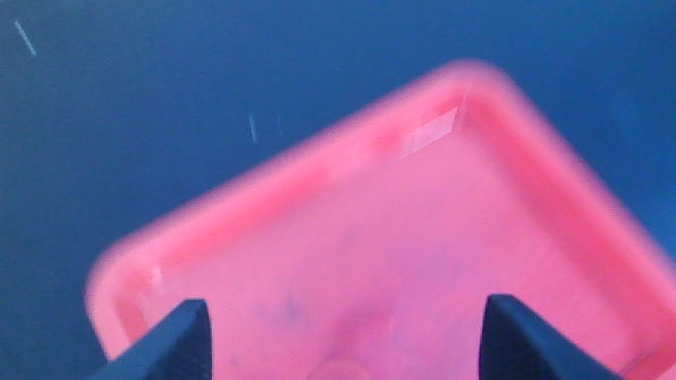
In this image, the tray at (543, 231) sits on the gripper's right.
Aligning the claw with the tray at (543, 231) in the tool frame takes 14.9cm right and 10.9cm down.
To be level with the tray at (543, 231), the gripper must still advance 28.2cm.
